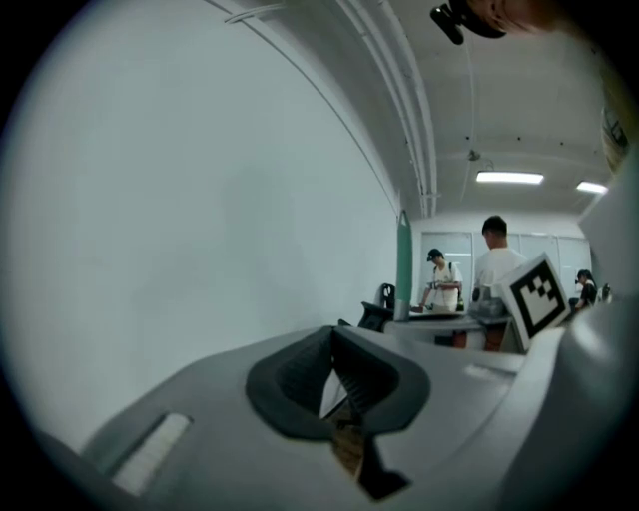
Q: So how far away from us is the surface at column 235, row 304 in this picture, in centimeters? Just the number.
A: 41.7
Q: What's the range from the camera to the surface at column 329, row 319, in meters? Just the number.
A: 0.835
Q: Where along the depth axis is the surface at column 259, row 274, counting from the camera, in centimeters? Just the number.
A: 48.1
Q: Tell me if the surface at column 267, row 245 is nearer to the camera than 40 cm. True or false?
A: false
